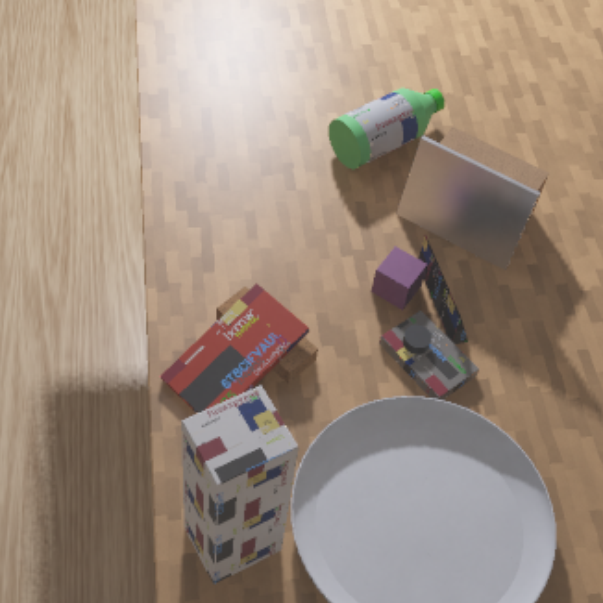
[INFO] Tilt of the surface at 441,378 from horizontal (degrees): 0
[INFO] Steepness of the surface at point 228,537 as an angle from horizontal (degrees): 90
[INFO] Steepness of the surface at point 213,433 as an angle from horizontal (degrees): 0
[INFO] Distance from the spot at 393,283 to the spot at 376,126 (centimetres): 22
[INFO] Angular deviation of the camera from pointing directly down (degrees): 35
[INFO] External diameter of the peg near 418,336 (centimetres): 3
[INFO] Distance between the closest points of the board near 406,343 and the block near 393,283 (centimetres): 2
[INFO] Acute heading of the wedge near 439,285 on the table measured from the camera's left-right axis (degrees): 75
